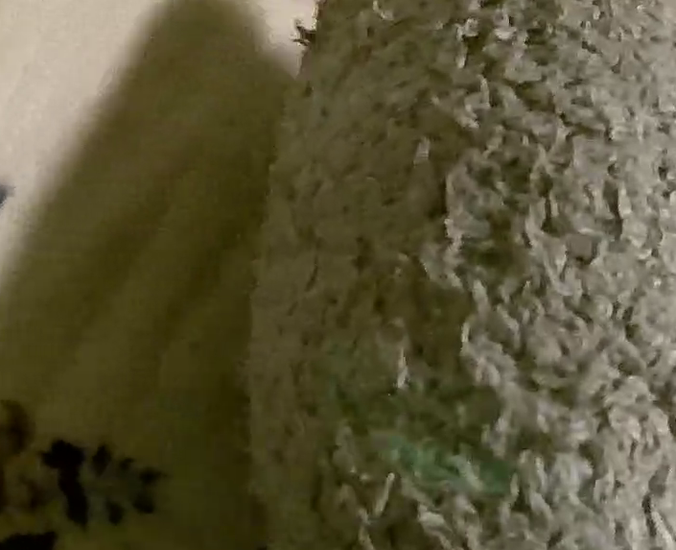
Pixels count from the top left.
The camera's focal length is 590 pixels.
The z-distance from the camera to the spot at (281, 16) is 16.8cm.
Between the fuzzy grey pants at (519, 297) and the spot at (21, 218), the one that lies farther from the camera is the spot at (21, 218).
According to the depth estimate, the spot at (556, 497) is 5.9cm from the camera.
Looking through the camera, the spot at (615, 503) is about 5.9cm away.
